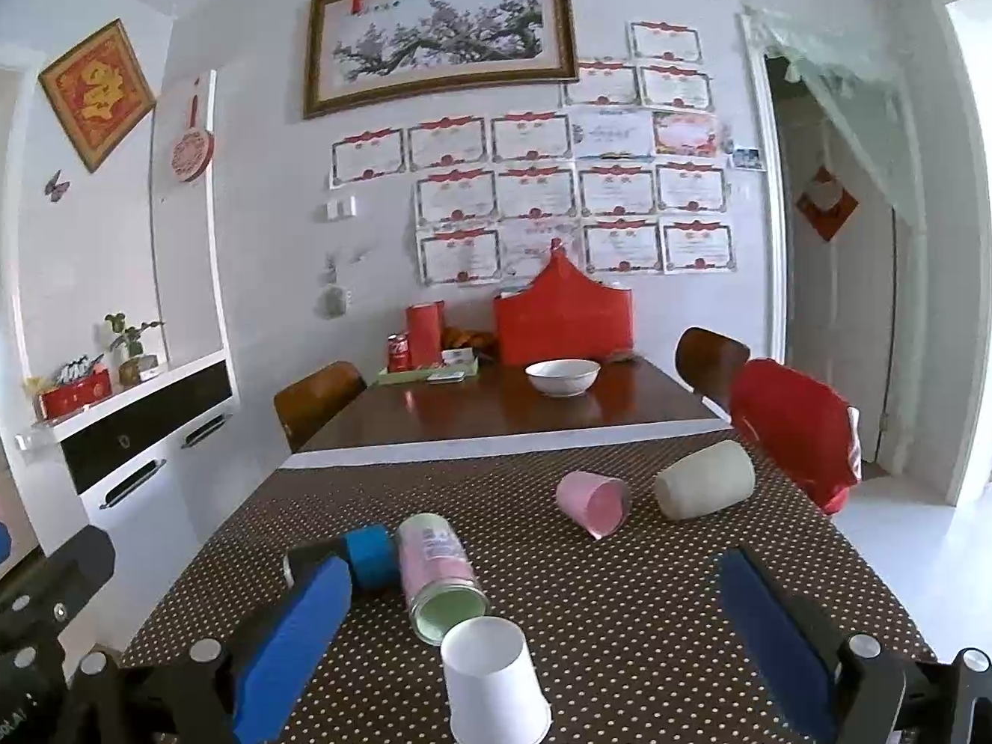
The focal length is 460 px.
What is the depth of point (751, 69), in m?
1.234
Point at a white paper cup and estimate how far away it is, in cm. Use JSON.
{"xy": [495, 691], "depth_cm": 24.4}
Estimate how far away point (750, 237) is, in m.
1.477
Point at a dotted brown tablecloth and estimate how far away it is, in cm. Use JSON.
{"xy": [645, 633], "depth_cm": 36.5}
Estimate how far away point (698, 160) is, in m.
1.381
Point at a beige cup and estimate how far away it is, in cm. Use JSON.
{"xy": [703, 490], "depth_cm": 49.7}
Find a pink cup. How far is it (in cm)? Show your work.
Pixel: (595, 502)
Edge pixels: (566, 474), (623, 522)
Apparent span = sqrt((623 - 566)^2 + (522 - 474)^2) = 75 px
Actual span ≈ 8.8 cm
Distance = focal length * actual span / apparent span = 460 * 8.8 / 75 = 54.0 cm
